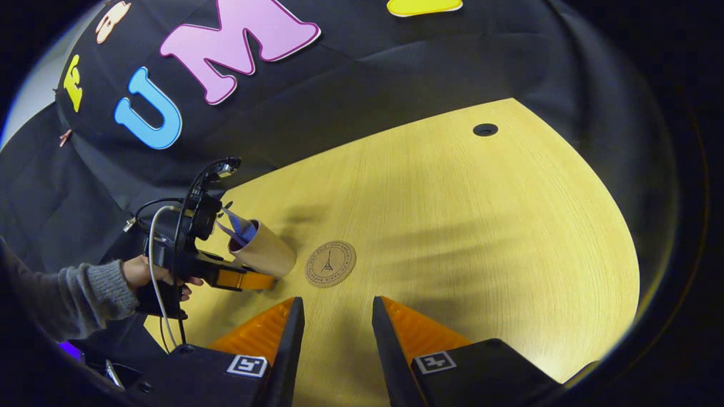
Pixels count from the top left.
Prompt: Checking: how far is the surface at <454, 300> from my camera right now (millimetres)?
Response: 214 millimetres.

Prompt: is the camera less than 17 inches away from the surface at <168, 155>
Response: no

